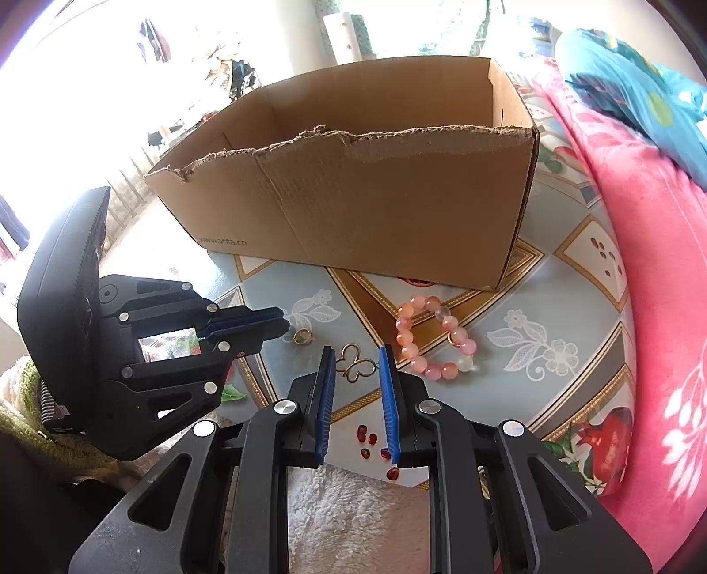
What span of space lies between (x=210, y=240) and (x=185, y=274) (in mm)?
56

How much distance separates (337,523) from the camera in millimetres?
117

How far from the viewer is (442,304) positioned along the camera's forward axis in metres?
0.168

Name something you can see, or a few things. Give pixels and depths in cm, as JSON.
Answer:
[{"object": "butterfly charm", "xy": [357, 365], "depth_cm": 15.9}]

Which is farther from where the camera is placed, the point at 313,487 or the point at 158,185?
the point at 158,185

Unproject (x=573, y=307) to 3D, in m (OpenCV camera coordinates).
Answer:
(0.130, 0.011, 0.129)

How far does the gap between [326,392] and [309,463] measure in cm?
2.6

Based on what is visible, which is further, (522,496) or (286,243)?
(286,243)

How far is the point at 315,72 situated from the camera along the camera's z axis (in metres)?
0.247

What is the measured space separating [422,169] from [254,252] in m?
0.169

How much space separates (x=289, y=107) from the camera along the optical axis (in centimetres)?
29.6

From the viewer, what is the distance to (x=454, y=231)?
0.130 meters

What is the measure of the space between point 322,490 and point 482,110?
1.199ft

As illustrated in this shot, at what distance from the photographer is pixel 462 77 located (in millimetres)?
202

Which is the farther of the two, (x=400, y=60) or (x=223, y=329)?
(x=400, y=60)

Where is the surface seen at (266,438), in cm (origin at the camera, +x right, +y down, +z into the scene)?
(-2.5, 3.9, 6.1)

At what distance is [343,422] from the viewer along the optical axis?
0.463 ft

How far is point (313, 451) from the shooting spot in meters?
0.063
